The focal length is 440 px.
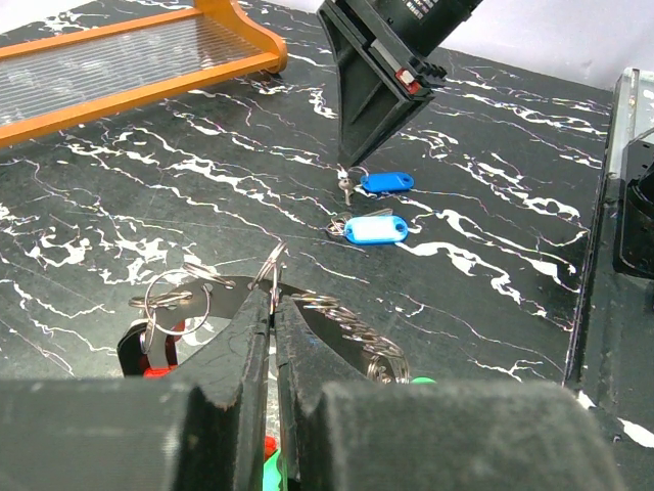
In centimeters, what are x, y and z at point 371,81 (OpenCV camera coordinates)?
(3.1, -11.8, 32.3)

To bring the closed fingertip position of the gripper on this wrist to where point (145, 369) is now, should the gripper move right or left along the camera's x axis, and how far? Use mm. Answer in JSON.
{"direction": "left", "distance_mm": 48}

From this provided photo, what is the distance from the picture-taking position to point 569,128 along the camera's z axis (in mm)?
494

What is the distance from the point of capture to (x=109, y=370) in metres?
0.240

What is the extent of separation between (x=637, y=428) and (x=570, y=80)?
516mm

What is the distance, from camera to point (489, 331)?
0.295 metres

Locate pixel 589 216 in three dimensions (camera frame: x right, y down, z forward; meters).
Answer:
(0.218, -0.024, 0.393)

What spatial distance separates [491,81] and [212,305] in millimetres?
515

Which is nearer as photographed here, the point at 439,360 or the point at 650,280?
the point at 439,360

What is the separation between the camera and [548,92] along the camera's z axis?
1.809ft

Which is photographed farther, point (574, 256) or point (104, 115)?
point (104, 115)

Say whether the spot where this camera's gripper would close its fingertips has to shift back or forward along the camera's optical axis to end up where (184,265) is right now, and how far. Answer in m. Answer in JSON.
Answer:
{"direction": "forward", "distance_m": 0.151}

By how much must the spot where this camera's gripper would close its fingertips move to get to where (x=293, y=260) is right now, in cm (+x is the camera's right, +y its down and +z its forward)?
(-0.6, -0.8, 16.9)

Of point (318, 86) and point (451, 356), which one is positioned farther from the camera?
point (318, 86)

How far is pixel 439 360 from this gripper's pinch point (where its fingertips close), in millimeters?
162

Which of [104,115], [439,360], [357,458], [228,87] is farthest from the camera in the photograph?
[228,87]

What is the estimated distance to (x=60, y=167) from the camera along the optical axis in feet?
1.171

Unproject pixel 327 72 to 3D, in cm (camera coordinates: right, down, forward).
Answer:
(-0.1, -20.7, 53.2)

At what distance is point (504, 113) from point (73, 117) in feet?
1.443

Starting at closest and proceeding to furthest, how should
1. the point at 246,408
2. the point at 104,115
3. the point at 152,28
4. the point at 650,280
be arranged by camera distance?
the point at 246,408, the point at 650,280, the point at 104,115, the point at 152,28

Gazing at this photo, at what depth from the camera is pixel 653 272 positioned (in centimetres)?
34.7

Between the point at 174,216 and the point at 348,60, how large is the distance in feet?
0.577

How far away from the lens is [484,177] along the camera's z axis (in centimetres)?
41.5

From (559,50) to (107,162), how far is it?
0.584 metres

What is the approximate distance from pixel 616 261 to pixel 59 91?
52.4 cm

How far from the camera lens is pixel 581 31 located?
23.46 inches

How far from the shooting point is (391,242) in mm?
340
